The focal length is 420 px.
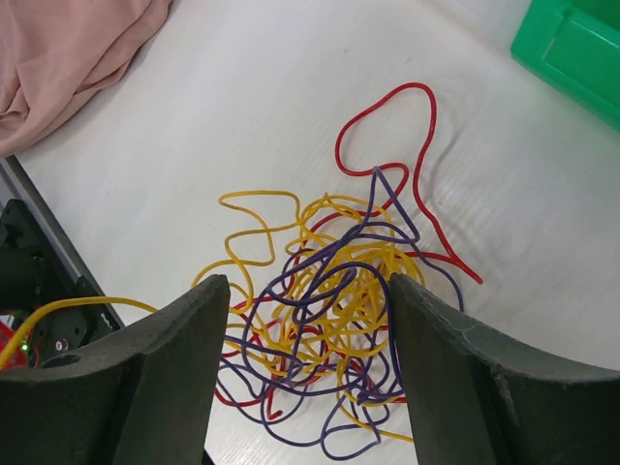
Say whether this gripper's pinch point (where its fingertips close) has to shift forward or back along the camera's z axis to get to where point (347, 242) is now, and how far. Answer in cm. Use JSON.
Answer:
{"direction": "forward", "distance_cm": 8.8}

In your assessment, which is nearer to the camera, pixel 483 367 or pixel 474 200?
pixel 483 367

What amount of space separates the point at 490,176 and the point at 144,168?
0.882ft

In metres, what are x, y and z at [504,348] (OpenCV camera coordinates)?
(0.038, 0.023, 0.081)

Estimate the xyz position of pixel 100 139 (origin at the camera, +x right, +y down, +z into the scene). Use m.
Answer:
(-0.193, -0.086, 0.385)

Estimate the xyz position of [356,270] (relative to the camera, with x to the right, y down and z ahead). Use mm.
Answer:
(25, 21, 228)

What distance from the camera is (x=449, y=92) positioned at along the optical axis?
0.225 meters

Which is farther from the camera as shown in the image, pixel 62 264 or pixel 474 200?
pixel 62 264

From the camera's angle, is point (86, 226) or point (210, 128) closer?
point (210, 128)

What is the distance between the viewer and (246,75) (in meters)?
0.301

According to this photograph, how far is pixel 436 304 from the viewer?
4.31 inches

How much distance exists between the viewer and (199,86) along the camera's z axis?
325 millimetres

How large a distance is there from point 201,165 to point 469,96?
0.193 m

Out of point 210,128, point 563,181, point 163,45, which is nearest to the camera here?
point 563,181

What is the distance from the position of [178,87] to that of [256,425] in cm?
26.0

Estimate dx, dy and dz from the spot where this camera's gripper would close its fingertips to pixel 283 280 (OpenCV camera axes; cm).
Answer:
(-1.5, 1.3, 11.3)

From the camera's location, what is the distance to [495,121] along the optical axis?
0.694 ft

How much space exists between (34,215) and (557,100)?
1.516 feet

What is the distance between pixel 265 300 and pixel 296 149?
0.327 ft

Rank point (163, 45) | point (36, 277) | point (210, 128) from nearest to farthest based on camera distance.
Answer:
point (210, 128) < point (163, 45) < point (36, 277)

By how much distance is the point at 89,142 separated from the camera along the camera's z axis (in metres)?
0.394

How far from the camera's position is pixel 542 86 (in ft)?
0.663

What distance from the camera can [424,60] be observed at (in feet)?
0.767

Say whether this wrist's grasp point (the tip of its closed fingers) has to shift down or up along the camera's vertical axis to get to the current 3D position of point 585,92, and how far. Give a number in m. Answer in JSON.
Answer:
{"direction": "up", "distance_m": 0.073}

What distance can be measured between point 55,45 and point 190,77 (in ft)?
0.511

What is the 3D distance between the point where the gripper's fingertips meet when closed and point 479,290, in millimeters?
104

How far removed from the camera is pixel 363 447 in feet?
0.753
